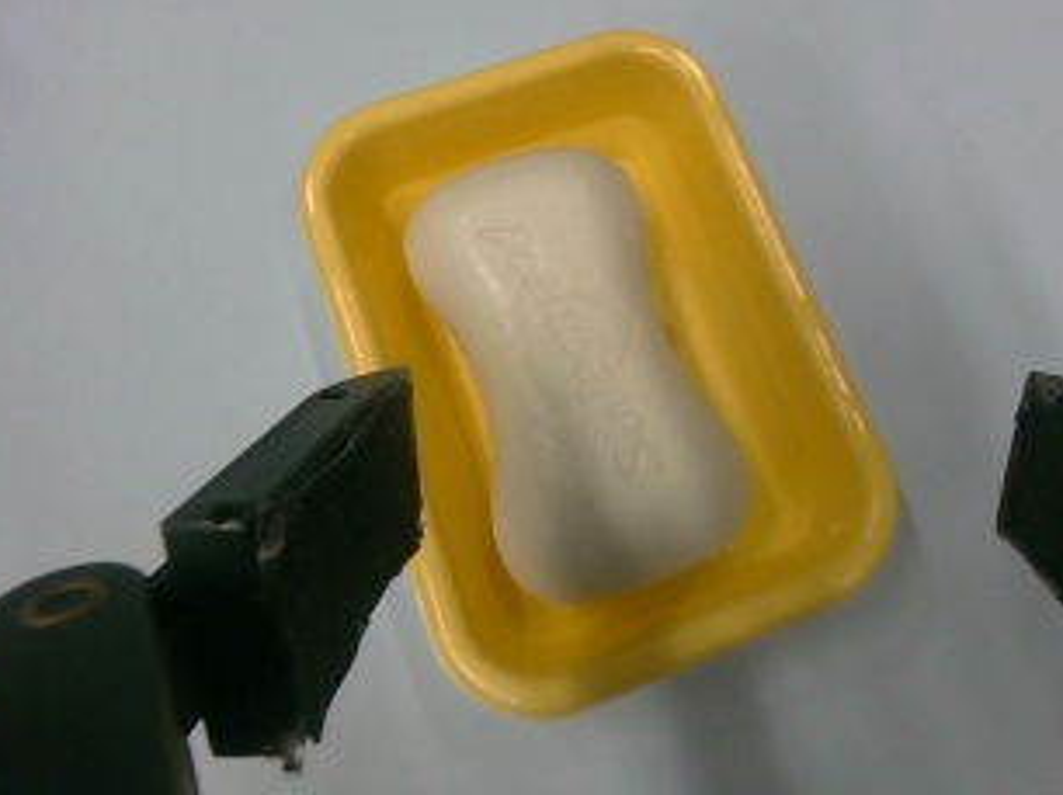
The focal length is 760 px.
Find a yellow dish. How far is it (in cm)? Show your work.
Position in the image: (613, 95)
Endpoints: (482, 75), (700, 657)
Size in the image = √((700 − 482)² + (657 − 75)²) = 621 px
Real size ≈ 12.7 cm
Distance from the camera = focal length × real size ÷ size in the image = 760 × 12.7 ÷ 621 = 15.5 cm
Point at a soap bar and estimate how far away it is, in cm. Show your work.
Position in the image: (616, 459)
Endpoints: (486, 169), (651, 581)
Size in the image = √((651 − 486)² + (581 − 169)²) = 444 px
Real size ≈ 8.7 cm
Distance from the camera = focal length × real size ÷ size in the image = 760 × 8.7 ÷ 444 = 14.9 cm
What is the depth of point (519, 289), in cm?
14.6
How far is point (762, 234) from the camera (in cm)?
15.6
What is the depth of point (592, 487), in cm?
13.9
